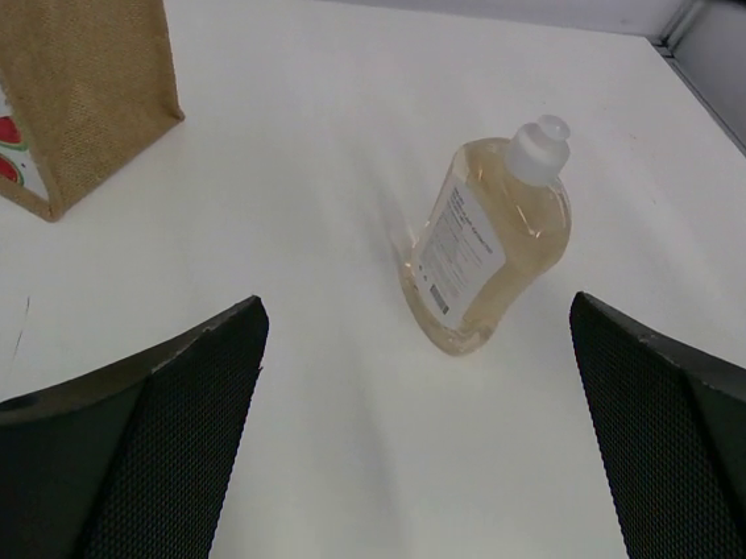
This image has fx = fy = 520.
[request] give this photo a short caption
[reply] clear bottle of pale liquid between gripper fingers
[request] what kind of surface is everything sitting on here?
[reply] it's a plain, smooth white surface.
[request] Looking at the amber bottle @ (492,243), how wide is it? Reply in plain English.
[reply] 3 inches, roughly.
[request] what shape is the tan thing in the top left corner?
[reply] it looks boxy, with flat sides and straight edges.
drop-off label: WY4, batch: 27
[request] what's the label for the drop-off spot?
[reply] the drop-off label is WY4.
